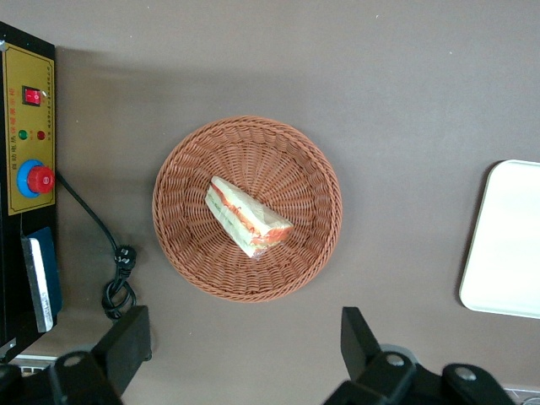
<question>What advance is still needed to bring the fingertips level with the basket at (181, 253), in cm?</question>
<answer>36.5</answer>
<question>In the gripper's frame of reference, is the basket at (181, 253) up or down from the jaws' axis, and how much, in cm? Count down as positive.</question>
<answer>8.5</answer>
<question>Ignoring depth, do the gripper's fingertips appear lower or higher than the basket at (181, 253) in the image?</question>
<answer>lower</answer>
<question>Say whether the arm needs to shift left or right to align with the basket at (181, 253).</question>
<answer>left</answer>
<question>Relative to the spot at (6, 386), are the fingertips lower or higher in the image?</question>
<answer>higher</answer>
